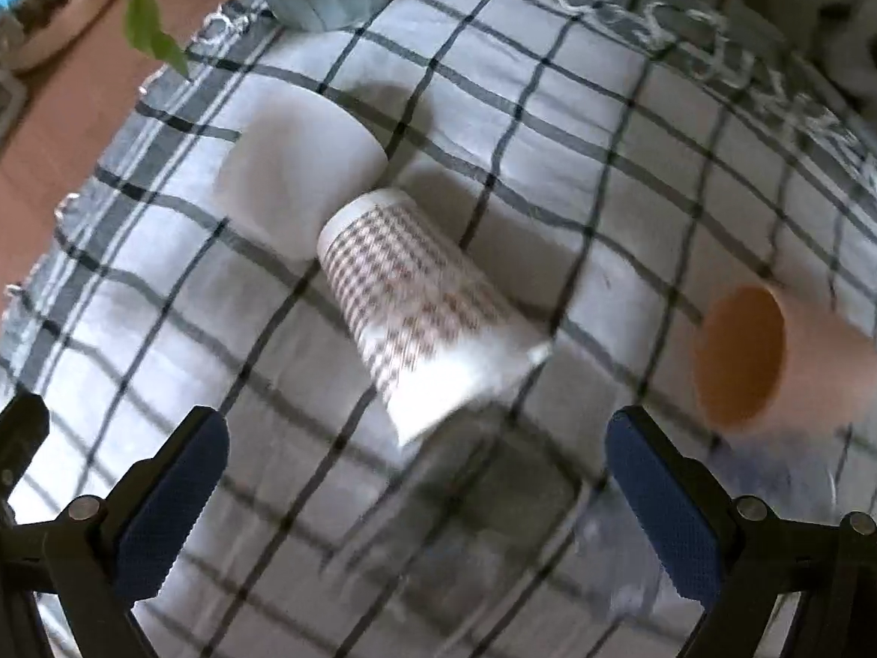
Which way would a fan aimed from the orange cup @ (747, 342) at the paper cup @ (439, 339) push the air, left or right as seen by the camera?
Left
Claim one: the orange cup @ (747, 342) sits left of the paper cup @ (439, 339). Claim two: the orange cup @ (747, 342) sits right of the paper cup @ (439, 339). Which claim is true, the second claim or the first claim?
The second claim
